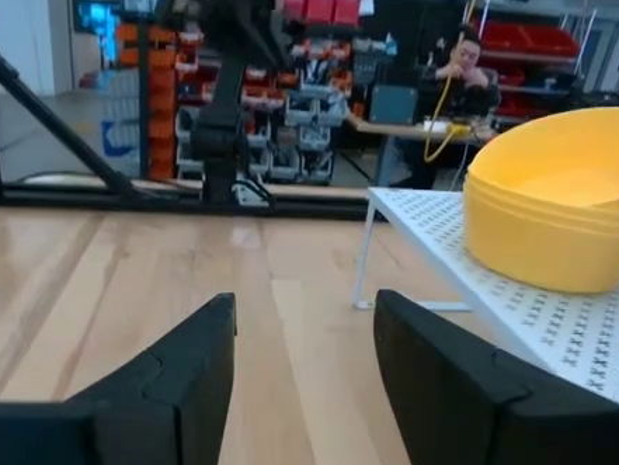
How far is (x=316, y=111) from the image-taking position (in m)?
2.328

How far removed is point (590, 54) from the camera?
15.398 ft

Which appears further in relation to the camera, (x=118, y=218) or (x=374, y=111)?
(x=374, y=111)

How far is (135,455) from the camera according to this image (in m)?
0.042

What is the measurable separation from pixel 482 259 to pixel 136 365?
29.3 centimetres

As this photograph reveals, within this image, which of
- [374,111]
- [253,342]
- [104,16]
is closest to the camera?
[253,342]

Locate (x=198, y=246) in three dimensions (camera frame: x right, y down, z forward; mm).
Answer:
(-155, 19, 617)

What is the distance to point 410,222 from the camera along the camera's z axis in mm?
392

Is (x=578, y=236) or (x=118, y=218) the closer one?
(x=578, y=236)

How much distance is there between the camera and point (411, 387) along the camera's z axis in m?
0.088

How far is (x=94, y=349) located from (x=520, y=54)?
4.900 metres

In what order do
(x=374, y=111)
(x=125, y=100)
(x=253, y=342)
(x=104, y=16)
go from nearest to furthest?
1. (x=253, y=342)
2. (x=374, y=111)
3. (x=125, y=100)
4. (x=104, y=16)

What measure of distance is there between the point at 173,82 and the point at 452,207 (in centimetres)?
245.8

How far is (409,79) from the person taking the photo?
7.902ft

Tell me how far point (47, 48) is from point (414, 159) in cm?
387.3

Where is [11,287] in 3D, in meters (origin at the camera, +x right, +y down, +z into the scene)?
(-0.323, 0.060, 0.458)

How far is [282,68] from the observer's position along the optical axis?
0.450 m

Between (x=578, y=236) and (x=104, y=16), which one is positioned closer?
(x=578, y=236)

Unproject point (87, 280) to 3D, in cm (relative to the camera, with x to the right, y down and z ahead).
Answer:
(-25.4, 5.5, 49.5)

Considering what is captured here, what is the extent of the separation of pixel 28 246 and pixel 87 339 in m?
0.236

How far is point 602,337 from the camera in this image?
256mm

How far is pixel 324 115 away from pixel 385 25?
279.7 centimetres

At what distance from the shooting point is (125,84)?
270.1cm
